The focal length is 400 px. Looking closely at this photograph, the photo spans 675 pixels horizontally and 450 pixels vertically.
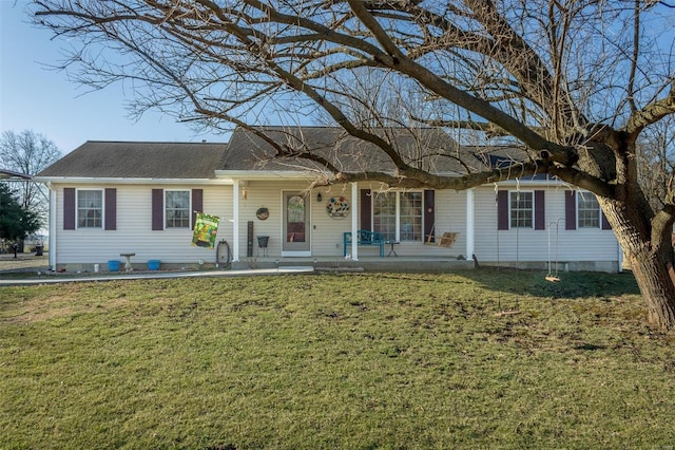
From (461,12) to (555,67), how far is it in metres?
1.44

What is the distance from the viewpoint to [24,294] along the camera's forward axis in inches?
316

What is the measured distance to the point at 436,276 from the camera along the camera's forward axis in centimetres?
1002

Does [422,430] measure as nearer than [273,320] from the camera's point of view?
Yes

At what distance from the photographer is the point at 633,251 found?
6.02 m

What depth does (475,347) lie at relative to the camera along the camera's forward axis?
5.20 meters

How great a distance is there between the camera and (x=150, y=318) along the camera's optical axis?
6.28 metres

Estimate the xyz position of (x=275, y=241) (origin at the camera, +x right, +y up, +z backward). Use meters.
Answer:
(-1.86, -0.49, -12.19)

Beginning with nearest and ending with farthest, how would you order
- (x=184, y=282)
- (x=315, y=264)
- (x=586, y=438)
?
(x=586, y=438) < (x=184, y=282) < (x=315, y=264)

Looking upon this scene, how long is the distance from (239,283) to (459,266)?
5931 millimetres

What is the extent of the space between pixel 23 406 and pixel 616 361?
6158 millimetres

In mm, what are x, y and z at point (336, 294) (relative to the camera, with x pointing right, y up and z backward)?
(-10, -1349, -7887)

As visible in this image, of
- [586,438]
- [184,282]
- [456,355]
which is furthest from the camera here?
[184,282]

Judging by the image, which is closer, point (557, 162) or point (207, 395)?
point (207, 395)

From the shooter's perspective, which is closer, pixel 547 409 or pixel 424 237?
pixel 547 409

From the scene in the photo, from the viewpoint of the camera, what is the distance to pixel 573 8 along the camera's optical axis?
15.7ft

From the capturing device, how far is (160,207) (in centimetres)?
1190

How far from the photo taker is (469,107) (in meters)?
4.64

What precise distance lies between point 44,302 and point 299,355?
18.1 feet

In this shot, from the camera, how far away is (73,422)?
3342 mm

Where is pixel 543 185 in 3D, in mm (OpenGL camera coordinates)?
(6177, 1185, -12102)

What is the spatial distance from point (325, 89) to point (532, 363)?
158 inches

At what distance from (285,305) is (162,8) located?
4.83 meters
